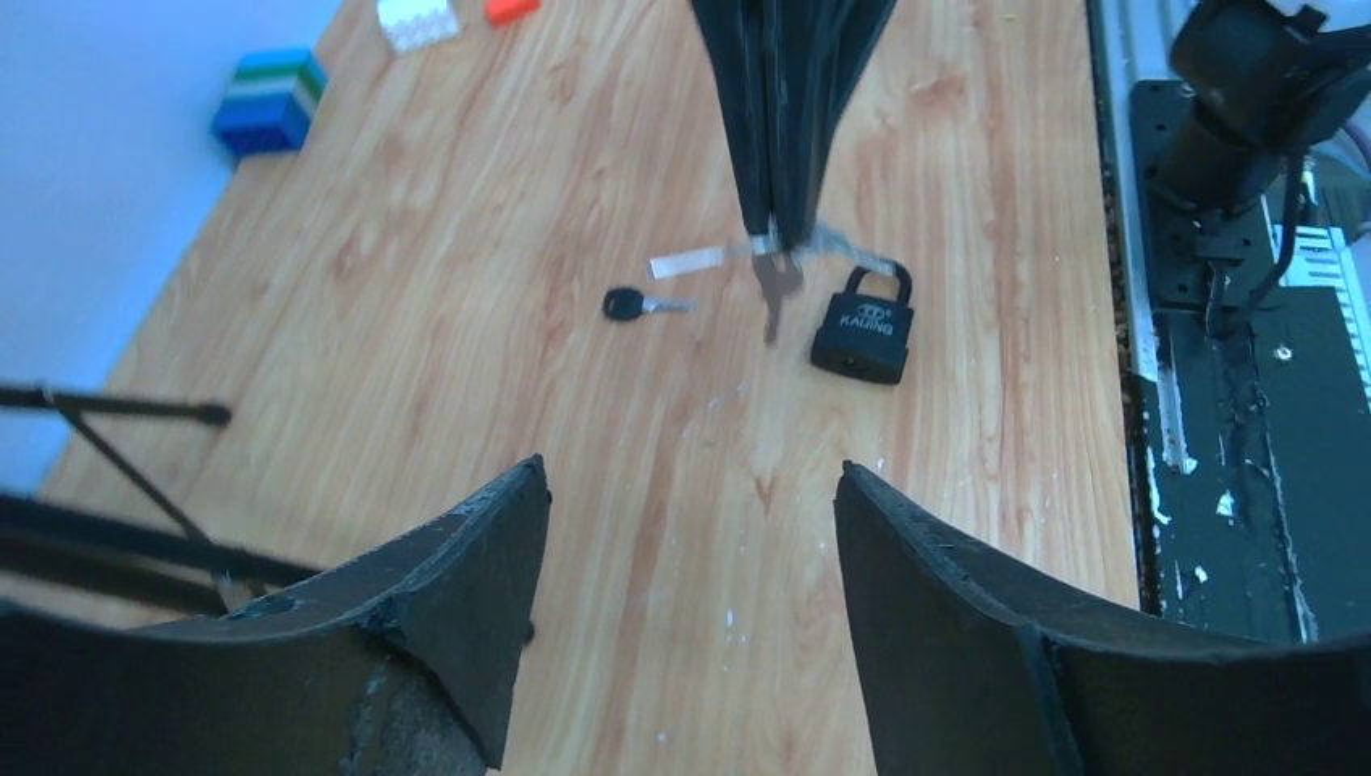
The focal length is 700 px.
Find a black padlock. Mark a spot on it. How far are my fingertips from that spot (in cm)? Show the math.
Where the fingertips would meet: at (691, 476), depth: about 14.9 cm
Black padlock: at (864, 330), depth: about 42.6 cm
Ahead = object depth - fingertip depth = 42.6 - 14.9 = 27.7 cm
Right of the fingertips: about 10.3 cm
Down from the fingertips: about -5.7 cm
Distance = sqrt(ahead^2 + right^2 + down^2) = sqrt(27.7^2 + 10.3^2 + (-5.7)^2) = 30.1 cm
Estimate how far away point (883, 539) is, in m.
0.112
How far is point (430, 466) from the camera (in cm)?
45.3
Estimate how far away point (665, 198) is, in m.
0.533
